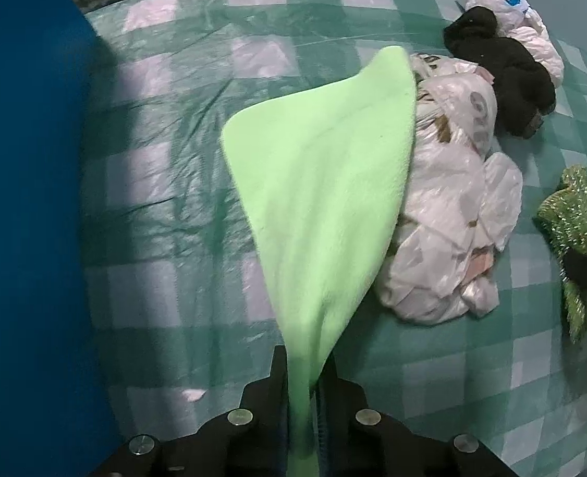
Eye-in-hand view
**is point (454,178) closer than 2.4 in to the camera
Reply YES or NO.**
NO.

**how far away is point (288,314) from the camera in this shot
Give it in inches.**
4 in.

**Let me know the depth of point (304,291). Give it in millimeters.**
111 mm.

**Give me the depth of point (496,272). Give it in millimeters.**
144 mm.

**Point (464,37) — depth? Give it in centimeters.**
14 cm.

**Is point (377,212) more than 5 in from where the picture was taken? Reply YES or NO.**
NO.

